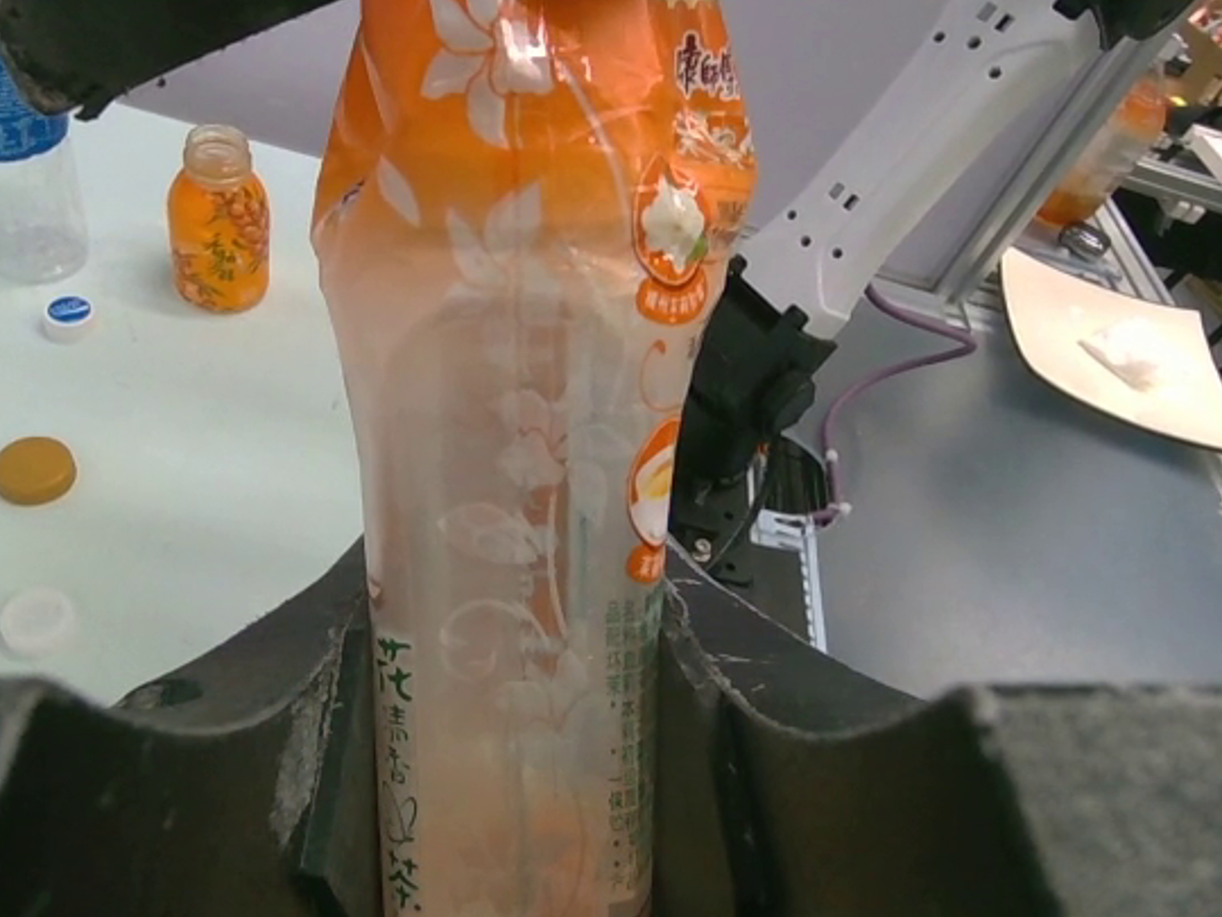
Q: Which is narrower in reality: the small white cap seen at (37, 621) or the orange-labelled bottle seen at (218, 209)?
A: The small white cap.
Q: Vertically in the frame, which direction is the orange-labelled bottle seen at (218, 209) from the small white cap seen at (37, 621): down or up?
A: Up.
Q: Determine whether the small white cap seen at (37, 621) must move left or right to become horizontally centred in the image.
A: Right.
